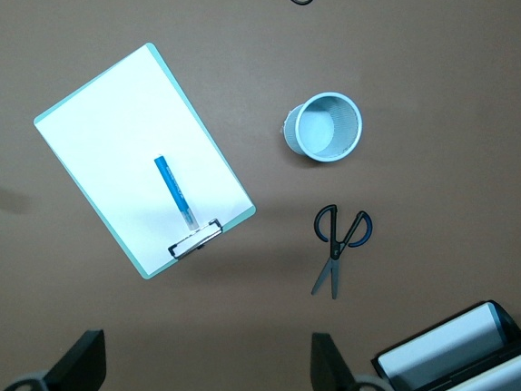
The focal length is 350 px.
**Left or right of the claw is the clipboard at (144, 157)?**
left

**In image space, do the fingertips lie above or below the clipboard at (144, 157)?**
below

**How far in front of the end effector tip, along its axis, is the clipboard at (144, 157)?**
40.7 centimeters

